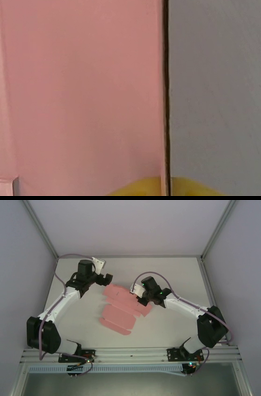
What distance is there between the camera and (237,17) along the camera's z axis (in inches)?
9.29

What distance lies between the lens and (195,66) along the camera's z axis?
0.745ft

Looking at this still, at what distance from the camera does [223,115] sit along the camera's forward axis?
228 millimetres

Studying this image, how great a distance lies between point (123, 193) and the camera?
86mm

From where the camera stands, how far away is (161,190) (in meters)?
0.084

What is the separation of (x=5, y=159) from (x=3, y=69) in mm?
42

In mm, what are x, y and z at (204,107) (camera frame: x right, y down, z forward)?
(46, 5, 226)

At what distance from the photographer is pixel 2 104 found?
0.171 metres

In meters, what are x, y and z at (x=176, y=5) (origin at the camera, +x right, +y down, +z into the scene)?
(0.029, -0.060, 0.229)

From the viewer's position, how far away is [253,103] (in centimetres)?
23.2

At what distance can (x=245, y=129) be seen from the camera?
230 millimetres

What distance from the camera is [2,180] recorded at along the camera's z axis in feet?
0.588

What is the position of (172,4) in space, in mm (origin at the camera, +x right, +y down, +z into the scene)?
(27, -60, 229)
